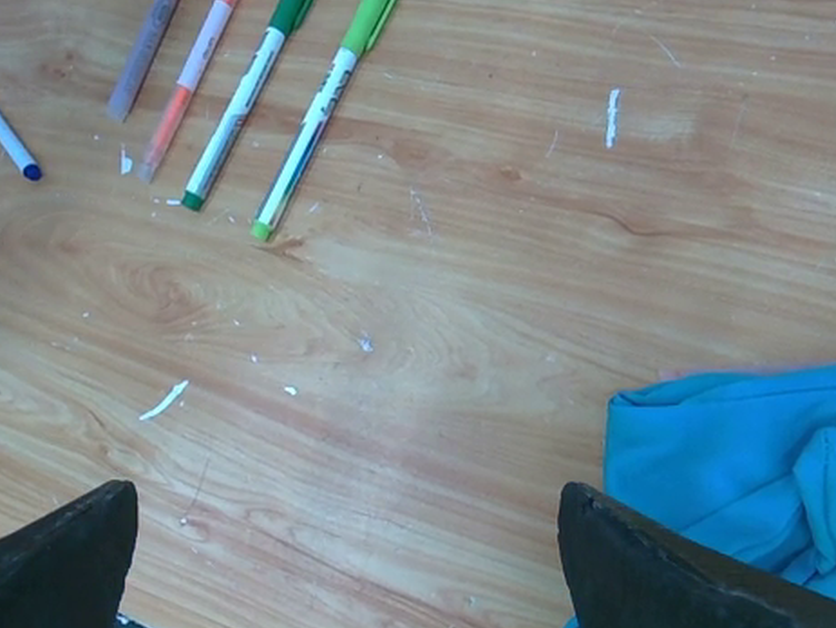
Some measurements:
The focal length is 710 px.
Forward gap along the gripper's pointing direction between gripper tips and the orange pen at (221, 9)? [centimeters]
31.4 cm
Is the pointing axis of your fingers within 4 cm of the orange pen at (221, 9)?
nope
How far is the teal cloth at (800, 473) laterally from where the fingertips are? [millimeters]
154 mm to the right
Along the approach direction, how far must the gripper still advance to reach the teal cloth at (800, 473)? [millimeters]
50 mm
